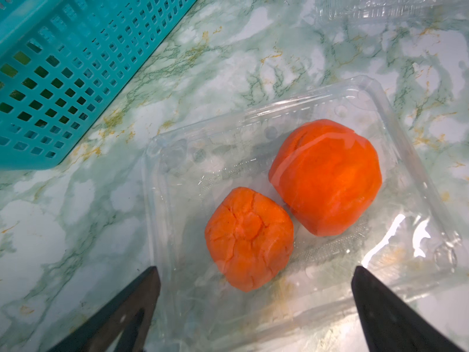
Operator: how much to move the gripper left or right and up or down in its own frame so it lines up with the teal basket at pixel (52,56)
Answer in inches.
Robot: 6 to the left, 4 up
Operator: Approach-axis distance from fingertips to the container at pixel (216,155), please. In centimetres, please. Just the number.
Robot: 12
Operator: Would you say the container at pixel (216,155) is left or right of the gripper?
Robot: left
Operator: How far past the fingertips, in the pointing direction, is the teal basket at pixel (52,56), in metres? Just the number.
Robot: 0.10
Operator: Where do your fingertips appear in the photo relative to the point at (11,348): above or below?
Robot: above
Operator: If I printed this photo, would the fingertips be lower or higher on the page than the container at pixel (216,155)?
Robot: lower
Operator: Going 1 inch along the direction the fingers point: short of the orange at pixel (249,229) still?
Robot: yes
